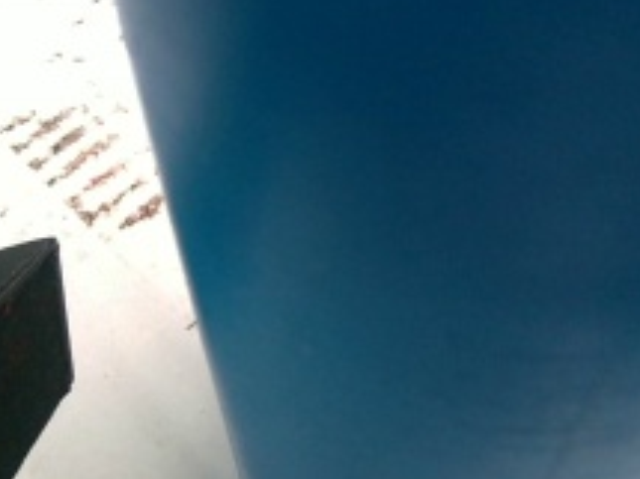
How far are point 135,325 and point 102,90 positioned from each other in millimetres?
103

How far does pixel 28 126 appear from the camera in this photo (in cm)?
22.3

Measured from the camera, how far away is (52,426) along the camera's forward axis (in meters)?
0.157

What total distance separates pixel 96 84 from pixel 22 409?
0.590 ft

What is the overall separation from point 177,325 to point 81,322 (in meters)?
0.026

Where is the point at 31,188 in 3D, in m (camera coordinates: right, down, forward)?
(-0.092, -0.016, 0.204)

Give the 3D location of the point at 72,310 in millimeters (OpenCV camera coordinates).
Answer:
(-68, 20, 177)

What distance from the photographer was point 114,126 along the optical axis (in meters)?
0.222

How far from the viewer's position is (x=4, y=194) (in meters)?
0.203

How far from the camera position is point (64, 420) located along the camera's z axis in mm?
158

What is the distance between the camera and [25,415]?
0.083 m

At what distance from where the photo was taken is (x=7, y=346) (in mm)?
77

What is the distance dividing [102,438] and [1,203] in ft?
0.291

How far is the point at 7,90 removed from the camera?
0.234 meters

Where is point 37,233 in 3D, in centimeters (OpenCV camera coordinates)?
(-8.6, -0.2, 19.4)

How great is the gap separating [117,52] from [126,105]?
3.3cm

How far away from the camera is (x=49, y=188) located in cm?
20.4
